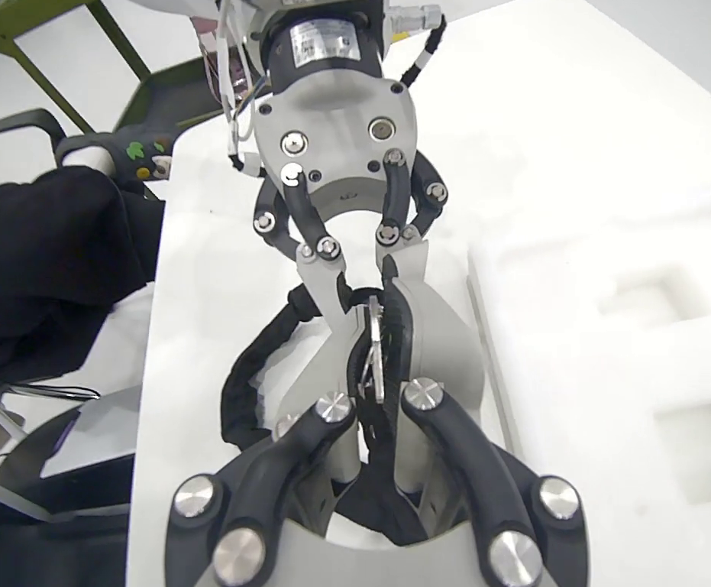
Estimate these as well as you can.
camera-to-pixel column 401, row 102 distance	16.3 centimeters
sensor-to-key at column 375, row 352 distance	11.2 centimeters
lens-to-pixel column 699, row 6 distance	126.8 centimeters
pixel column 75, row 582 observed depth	52.3 centimeters
